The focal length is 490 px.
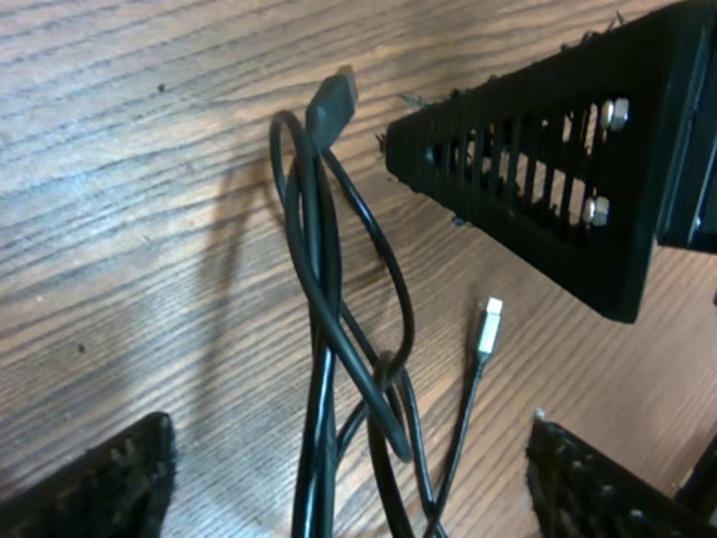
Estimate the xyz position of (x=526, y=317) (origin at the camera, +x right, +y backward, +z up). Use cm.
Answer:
(9.8, -28.3, -2.8)

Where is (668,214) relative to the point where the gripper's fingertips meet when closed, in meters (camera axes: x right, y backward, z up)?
(0.065, -0.005, 0.045)

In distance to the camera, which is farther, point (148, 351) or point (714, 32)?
point (148, 351)

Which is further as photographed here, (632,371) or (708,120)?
(632,371)

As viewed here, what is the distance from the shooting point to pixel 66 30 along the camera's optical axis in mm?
166

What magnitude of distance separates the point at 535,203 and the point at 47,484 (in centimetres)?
11.7

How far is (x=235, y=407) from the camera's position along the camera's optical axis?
19.3 centimetres

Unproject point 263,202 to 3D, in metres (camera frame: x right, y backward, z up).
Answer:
(-0.039, -0.202, 0.028)

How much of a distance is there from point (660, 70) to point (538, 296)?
8.24 inches

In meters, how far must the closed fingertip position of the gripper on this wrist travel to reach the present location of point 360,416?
0.131

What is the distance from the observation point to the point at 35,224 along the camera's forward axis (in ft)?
0.526

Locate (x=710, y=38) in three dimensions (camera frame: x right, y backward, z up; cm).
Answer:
(6.5, -8.9, 4.3)

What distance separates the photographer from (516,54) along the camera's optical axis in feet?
0.933

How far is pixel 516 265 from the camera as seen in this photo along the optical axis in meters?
0.280

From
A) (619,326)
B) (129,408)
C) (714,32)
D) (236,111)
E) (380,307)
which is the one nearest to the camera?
(714,32)

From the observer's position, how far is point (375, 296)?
229 mm

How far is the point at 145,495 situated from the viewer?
83mm

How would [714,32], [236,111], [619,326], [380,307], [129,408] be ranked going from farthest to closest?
[619,326] → [380,307] → [236,111] → [129,408] → [714,32]

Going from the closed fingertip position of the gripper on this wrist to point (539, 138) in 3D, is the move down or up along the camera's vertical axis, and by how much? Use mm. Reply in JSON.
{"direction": "up", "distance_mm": 66}

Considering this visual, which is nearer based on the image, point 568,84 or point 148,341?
point 568,84

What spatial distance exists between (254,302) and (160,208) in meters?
0.051

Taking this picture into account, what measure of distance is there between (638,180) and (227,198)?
5.71 inches

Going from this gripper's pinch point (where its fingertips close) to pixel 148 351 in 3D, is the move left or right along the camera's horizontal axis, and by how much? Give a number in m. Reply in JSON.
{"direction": "left", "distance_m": 0.076}

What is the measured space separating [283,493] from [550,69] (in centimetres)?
18.4

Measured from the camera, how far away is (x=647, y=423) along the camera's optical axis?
348 millimetres

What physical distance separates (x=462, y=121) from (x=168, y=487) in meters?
0.111

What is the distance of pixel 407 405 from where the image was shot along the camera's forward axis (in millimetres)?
236
